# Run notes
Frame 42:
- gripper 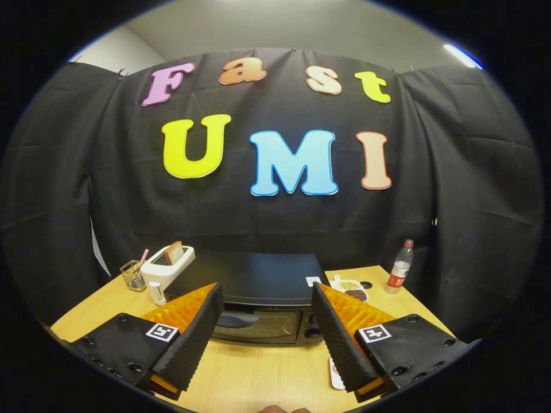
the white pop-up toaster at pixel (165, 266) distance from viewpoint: 397 mm.
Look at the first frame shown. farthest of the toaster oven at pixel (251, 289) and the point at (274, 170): The point at (274, 170).
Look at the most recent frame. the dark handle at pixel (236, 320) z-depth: 223 mm.
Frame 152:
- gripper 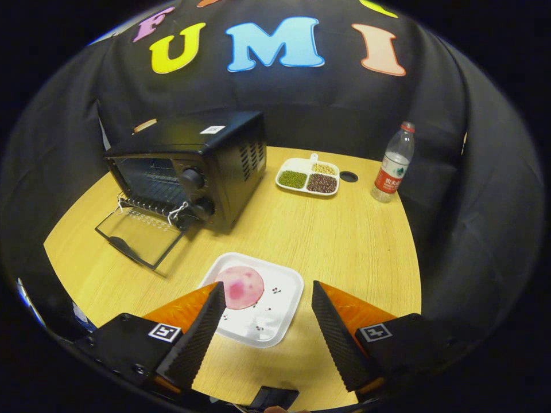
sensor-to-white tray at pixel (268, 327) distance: 199 mm.
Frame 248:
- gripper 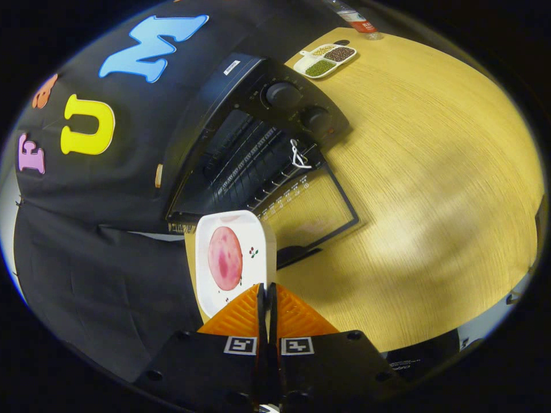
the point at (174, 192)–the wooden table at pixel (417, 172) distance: 339 mm.
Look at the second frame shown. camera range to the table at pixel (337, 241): 314 mm.
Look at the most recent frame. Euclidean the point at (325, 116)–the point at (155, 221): 962 mm.
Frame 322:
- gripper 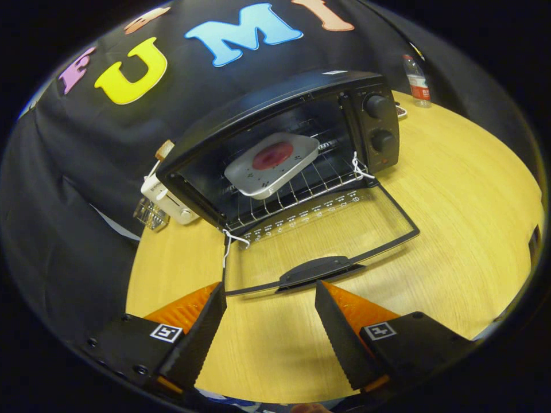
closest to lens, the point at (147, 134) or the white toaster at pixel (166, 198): The white toaster at pixel (166, 198).
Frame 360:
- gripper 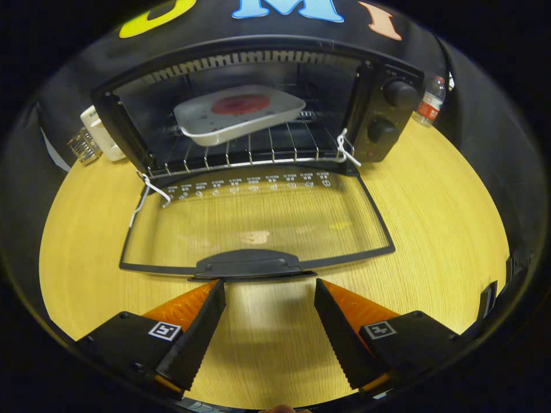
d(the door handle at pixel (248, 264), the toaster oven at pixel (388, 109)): 220 mm.
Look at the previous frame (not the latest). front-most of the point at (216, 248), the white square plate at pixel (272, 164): The white square plate at pixel (272, 164).
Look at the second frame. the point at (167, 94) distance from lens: 542 mm.
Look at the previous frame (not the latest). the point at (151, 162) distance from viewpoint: 566 mm.
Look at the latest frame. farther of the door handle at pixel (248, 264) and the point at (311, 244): The point at (311, 244).
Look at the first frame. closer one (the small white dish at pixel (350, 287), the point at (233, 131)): The small white dish at pixel (350, 287).
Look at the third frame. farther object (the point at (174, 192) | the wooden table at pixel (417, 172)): The point at (174, 192).
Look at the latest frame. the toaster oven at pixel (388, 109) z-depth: 141 mm.
